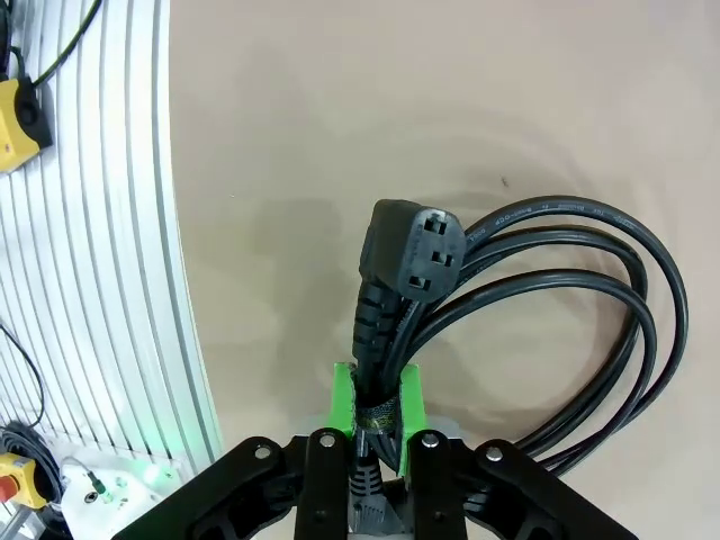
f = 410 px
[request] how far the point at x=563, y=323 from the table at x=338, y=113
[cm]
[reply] About 13.8 centimetres
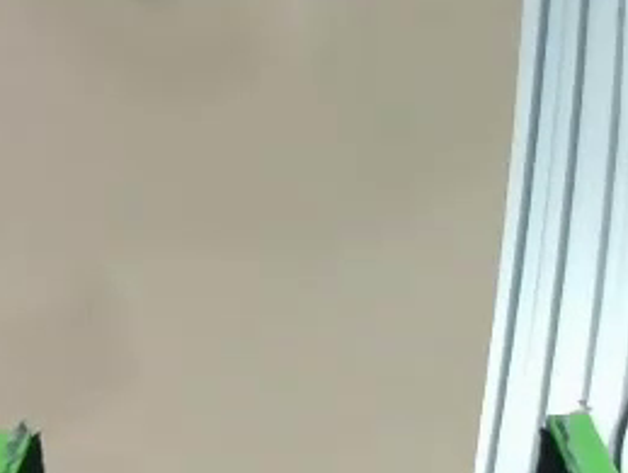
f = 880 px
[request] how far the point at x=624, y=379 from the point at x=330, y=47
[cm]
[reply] About 31.7 centimetres
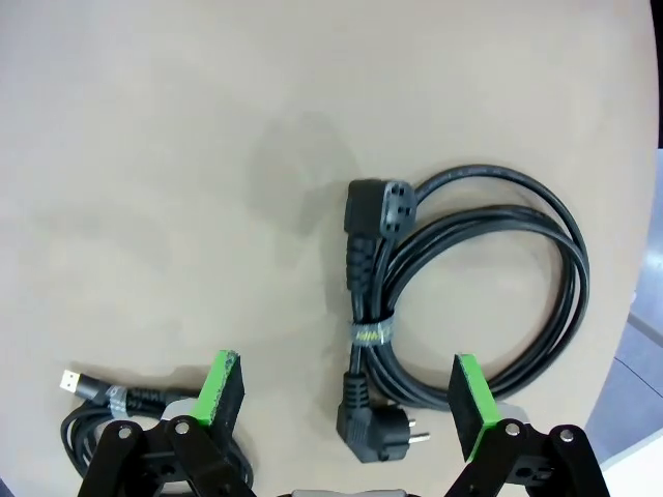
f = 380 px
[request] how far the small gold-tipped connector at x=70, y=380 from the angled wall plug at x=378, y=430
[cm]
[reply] About 18.8 centimetres
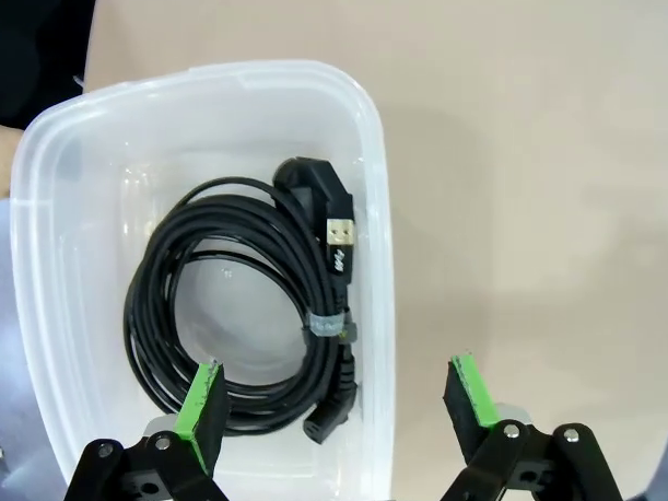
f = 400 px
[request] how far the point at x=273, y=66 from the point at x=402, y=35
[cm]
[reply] About 15.5 centimetres
